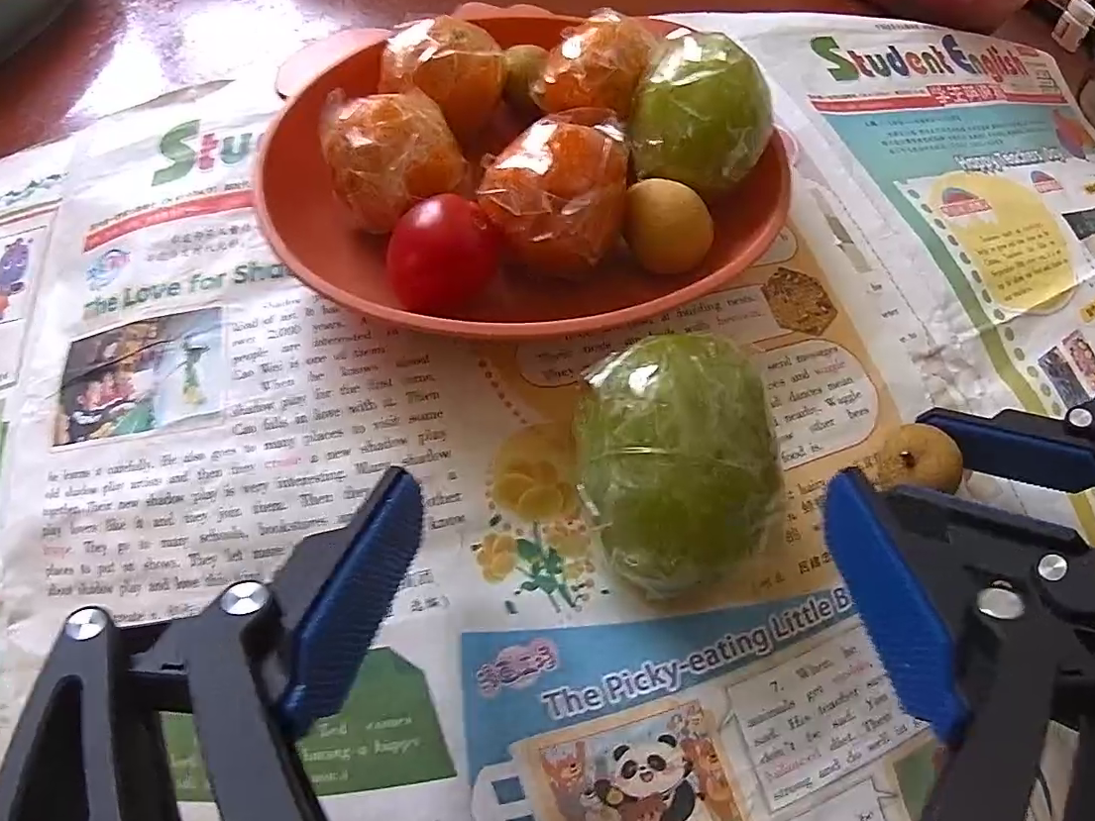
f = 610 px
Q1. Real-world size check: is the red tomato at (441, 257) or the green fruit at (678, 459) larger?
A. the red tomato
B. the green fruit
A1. B

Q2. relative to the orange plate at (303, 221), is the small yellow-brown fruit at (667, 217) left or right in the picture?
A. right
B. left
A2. A

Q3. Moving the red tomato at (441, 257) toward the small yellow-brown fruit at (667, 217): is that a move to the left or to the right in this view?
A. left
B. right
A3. B

